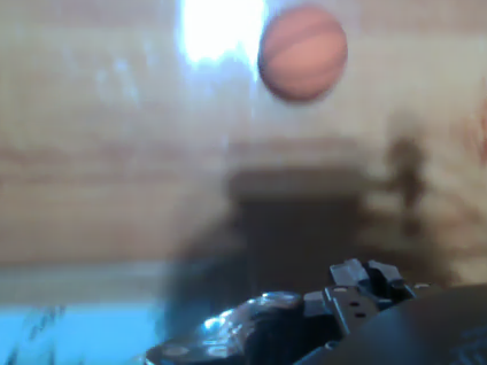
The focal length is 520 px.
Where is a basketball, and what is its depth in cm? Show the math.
Pixel: (302, 56)
Endpoints: (303, 5), (303, 101)
Apparent size = 101 − 5 = 96 px
Actual size ≈ 6.2 cm
Distance = focal length × actual size / apparent size = 520 × 6.2 / 96 = 33.6 cm
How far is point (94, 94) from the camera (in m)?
0.376
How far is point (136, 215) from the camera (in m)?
0.387
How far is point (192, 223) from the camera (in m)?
0.390
